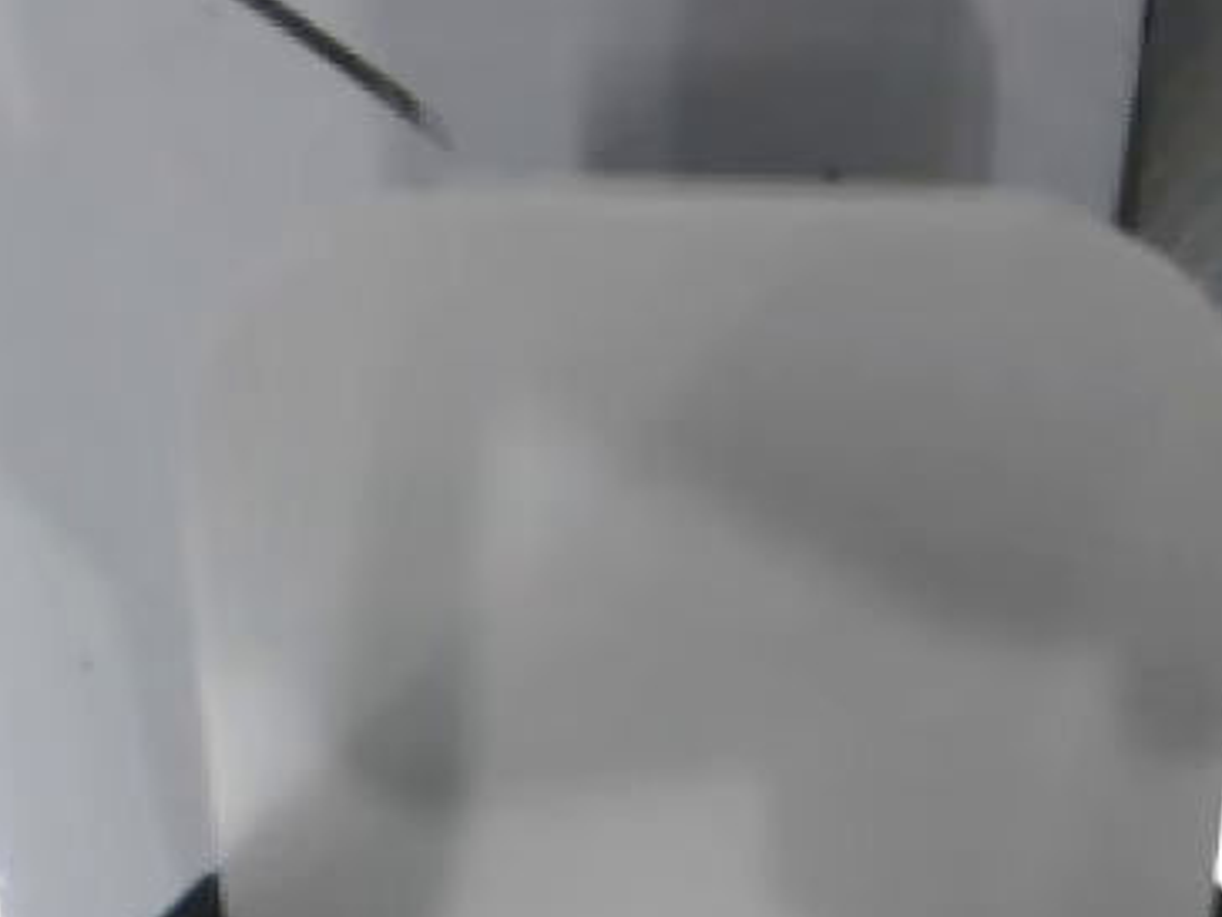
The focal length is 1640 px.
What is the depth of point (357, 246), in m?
0.090
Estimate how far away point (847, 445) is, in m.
0.090
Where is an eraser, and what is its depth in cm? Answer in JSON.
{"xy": [713, 619], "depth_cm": 9.3}
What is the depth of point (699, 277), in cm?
8.8
